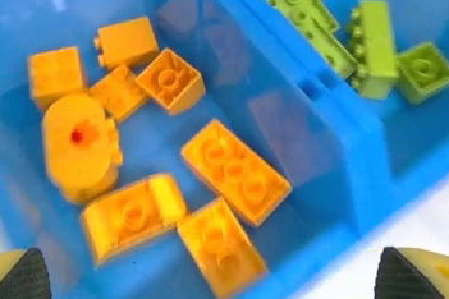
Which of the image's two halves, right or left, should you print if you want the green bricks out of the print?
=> Left.
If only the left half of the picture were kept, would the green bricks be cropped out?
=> Yes.
